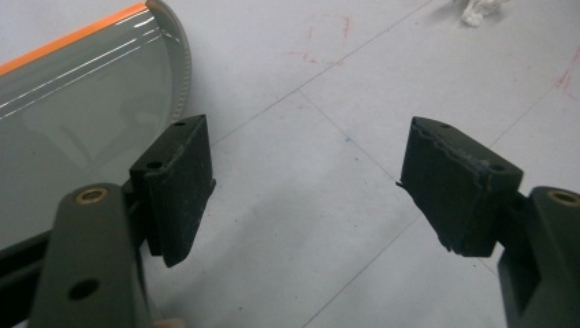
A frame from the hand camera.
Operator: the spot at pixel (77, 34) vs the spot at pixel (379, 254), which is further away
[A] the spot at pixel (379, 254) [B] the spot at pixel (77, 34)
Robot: B
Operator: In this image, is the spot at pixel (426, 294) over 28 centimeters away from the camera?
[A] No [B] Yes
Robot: A
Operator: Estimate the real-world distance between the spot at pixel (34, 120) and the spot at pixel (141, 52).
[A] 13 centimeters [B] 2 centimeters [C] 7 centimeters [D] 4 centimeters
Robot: C
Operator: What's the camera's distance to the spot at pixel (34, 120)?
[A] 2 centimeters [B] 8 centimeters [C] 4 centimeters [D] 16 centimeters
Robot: D
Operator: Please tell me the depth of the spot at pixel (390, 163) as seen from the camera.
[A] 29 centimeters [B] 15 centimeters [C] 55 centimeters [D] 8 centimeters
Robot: B
